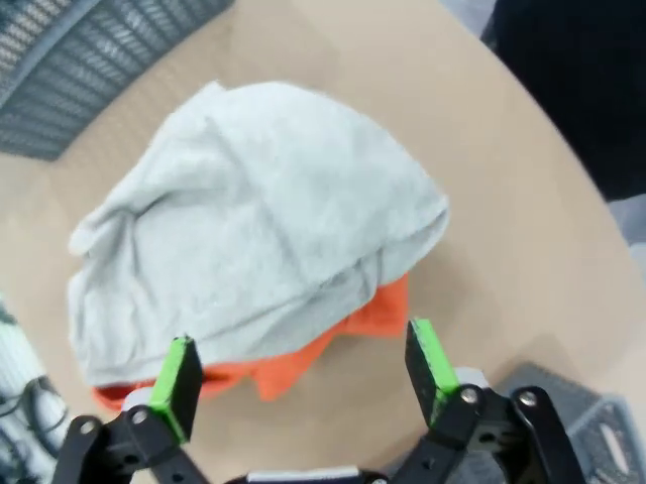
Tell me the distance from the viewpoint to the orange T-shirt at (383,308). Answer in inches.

10.0 in

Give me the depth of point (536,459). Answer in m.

0.069 m

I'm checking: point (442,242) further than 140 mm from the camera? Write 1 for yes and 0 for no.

1

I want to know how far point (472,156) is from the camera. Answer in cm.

29.9 cm

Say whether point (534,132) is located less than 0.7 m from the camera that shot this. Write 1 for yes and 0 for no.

1

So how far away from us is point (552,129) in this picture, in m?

0.293 m

